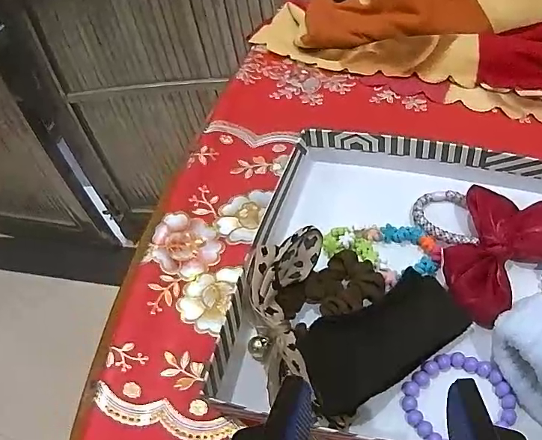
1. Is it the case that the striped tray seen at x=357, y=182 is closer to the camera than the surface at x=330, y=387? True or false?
false
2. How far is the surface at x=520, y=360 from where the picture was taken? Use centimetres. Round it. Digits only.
23
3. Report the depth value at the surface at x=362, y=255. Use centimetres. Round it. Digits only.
32
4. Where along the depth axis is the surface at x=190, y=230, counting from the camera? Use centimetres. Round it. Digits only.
37
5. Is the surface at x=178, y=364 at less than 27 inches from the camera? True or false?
true
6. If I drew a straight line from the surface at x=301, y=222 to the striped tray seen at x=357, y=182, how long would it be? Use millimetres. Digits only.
58
